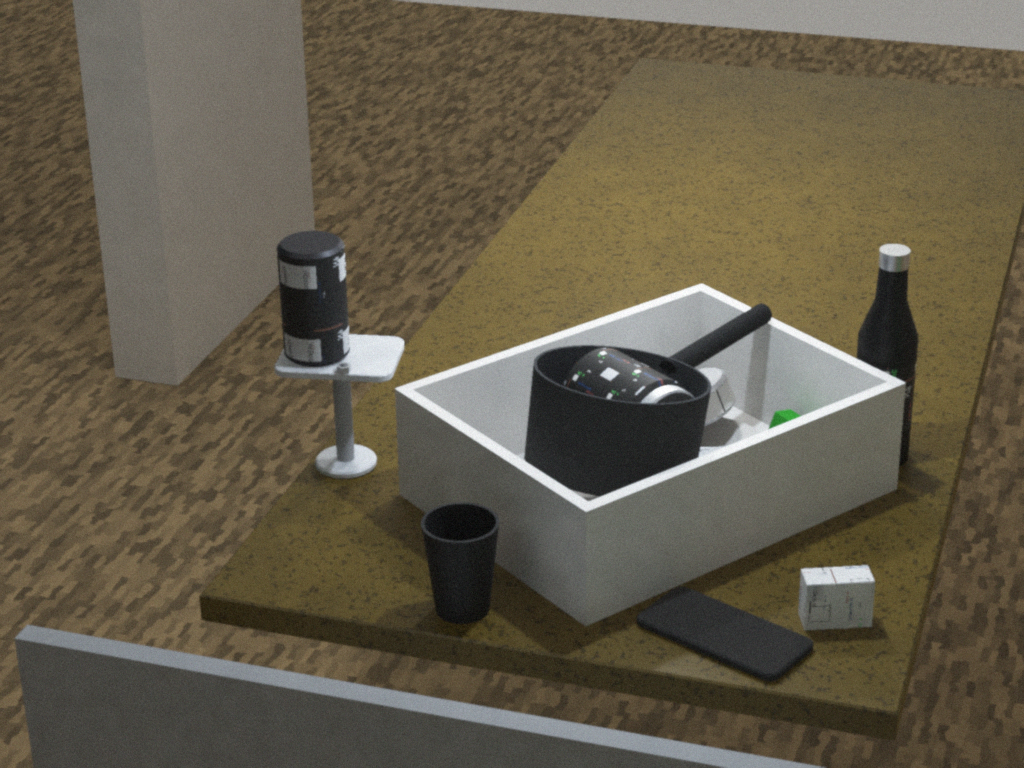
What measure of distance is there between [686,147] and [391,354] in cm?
99.8

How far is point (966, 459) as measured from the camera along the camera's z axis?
3.98 m

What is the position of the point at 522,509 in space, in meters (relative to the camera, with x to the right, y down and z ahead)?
(0.010, 0.115, 1.878)

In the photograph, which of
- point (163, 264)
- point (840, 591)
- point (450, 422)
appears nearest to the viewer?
point (840, 591)

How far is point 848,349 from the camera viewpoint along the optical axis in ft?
7.68

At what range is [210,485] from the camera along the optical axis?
12.889 feet

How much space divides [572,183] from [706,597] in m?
1.05

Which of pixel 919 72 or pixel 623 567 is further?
pixel 919 72

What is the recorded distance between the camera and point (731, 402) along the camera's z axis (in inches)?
83.17

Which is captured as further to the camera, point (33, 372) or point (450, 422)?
point (33, 372)

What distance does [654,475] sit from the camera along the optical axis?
6.062 feet

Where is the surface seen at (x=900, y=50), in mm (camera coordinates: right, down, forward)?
(1184, -1016, 6241)

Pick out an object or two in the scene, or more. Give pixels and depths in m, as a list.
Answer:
- pot (622,430): 1.868 m
- can (313,298): 1.994 m

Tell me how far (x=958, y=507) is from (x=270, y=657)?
4.327ft

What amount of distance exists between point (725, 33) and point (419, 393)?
4.60 metres

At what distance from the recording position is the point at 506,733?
58.73 inches

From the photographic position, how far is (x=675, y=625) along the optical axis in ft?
6.01

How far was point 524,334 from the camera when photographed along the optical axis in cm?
238.8
